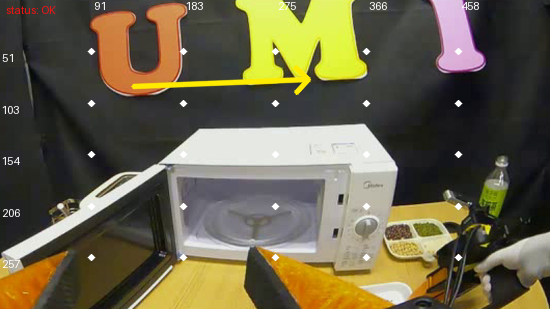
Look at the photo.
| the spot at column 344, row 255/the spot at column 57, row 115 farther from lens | the spot at column 57, row 115 |
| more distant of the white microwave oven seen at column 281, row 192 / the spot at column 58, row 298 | the white microwave oven seen at column 281, row 192 |
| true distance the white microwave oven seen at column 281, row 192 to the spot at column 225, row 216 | 13.1 cm |
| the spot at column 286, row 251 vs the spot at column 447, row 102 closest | the spot at column 286, row 251 |
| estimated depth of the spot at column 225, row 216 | 69.1 cm |
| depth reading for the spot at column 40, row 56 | 79.6 cm |
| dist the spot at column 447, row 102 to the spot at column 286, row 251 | 63.3 cm |
